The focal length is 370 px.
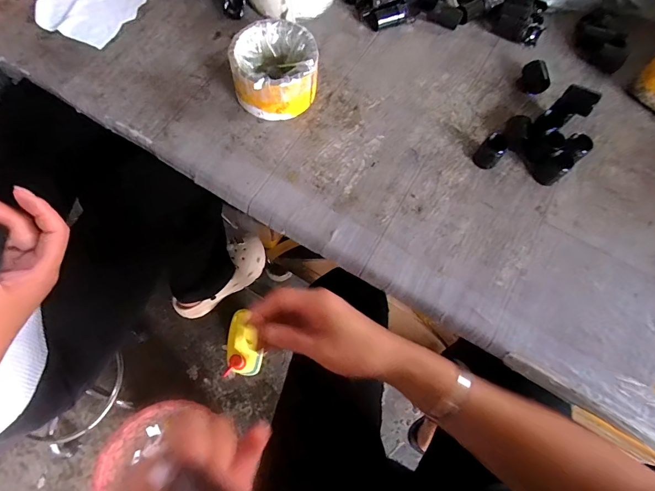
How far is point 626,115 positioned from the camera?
16.68 inches

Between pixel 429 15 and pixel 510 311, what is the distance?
0.352 meters

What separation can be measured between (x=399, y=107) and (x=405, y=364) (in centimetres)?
26.4

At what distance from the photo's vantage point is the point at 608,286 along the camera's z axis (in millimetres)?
348

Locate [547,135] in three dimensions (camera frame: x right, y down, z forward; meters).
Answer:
(0.211, -0.106, 0.376)

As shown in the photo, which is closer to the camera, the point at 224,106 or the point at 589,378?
the point at 589,378

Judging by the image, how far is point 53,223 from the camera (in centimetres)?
29.8

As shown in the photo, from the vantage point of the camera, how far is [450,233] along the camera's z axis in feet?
1.171

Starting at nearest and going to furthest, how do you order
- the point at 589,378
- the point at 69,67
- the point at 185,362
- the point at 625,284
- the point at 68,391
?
the point at 589,378
the point at 625,284
the point at 69,67
the point at 68,391
the point at 185,362

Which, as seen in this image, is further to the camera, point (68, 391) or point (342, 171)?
point (68, 391)

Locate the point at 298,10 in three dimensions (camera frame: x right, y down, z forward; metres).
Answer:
(-0.034, -0.271, 0.430)

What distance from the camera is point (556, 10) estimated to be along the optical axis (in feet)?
1.540

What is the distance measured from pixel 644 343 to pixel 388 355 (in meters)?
0.213

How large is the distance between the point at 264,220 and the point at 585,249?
298 millimetres

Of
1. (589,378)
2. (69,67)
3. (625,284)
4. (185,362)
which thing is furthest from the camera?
(185,362)

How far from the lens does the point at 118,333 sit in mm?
563

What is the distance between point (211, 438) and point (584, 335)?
309 mm

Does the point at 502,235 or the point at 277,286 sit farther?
the point at 277,286

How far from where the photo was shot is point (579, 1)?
1.508ft

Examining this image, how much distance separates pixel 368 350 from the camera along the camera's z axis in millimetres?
315

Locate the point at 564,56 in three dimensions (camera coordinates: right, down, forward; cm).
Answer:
(27.4, -22.0, 45.4)

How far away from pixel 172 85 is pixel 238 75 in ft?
0.312

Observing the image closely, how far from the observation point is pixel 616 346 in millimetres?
329
